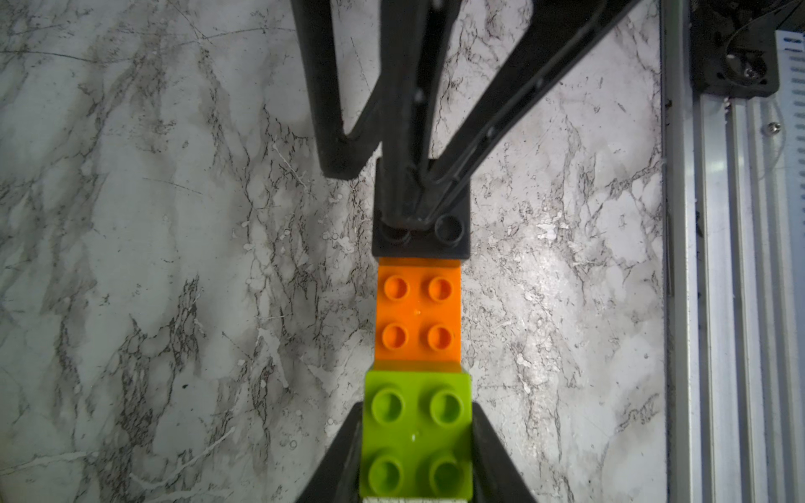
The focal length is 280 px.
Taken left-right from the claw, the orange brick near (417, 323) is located 0.002 m right.
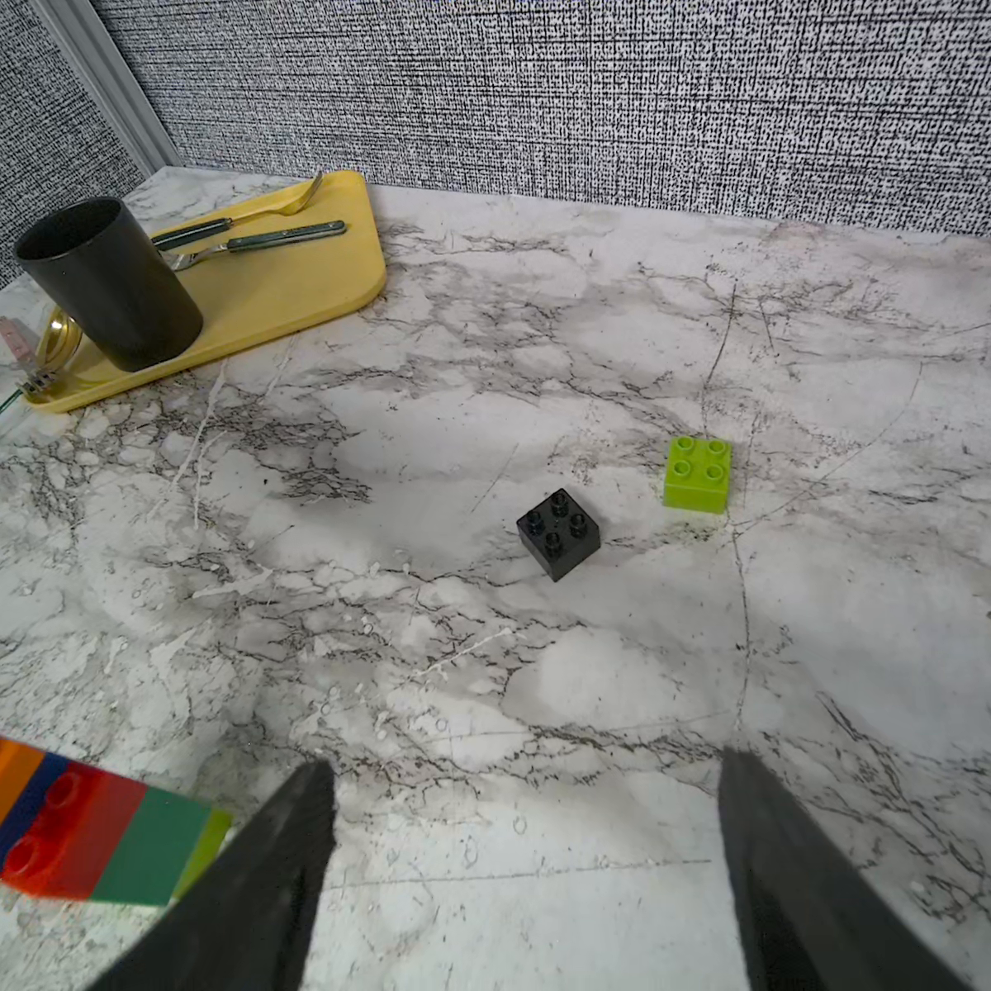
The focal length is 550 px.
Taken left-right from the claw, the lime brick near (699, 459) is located 0.092 m right.
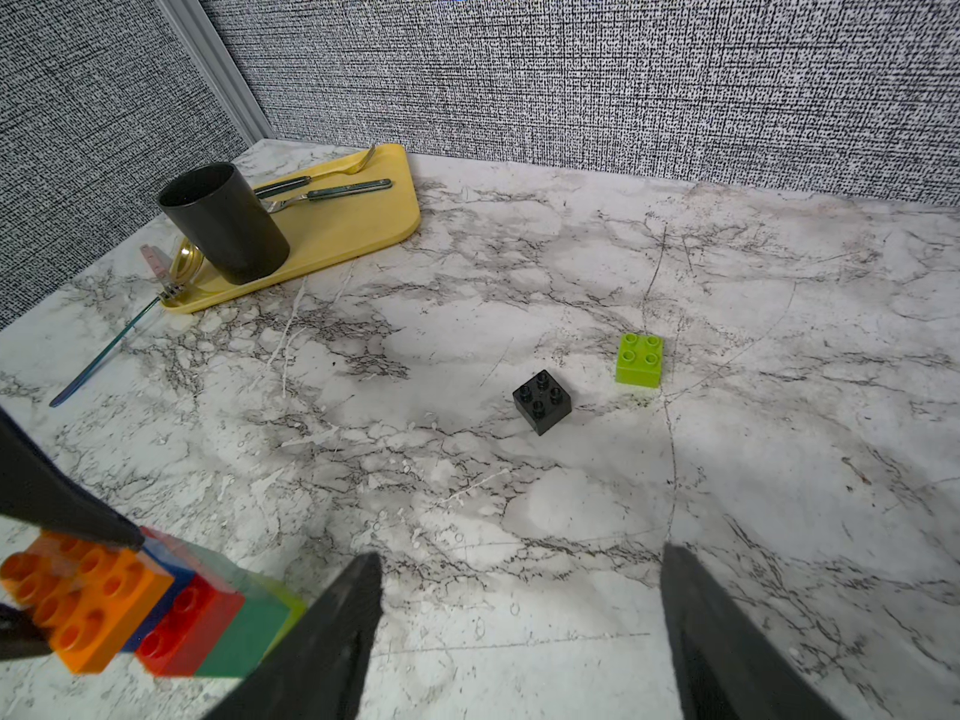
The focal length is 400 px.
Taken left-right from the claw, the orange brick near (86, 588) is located 0.148 m left.
